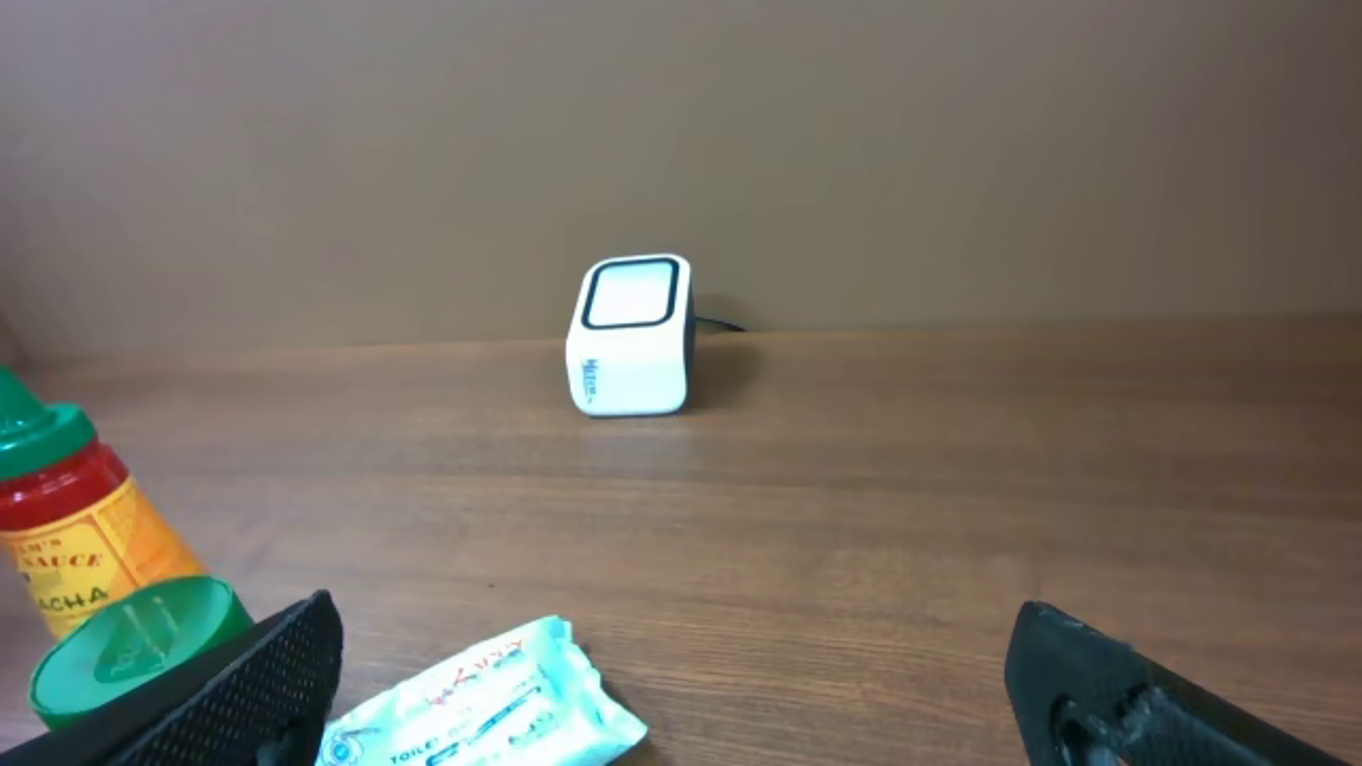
<question>For my depth test, please say which of the white barcode scanner and the teal wipes packet is the farther object.</question>
<answer>The white barcode scanner.</answer>
<question>Quick check: width of the white barcode scanner? Round it.</question>
<answer>~0.09 metres.</answer>
<question>Please compute the straight-line distance between the green-lidded jar seen at (126, 650) and the sauce bottle seen at (64, 533). Round it.</question>
<answer>~0.06 metres.</answer>
<question>What's the camera depth reading for the green-lidded jar? Round it.</question>
<answer>~0.25 metres.</answer>
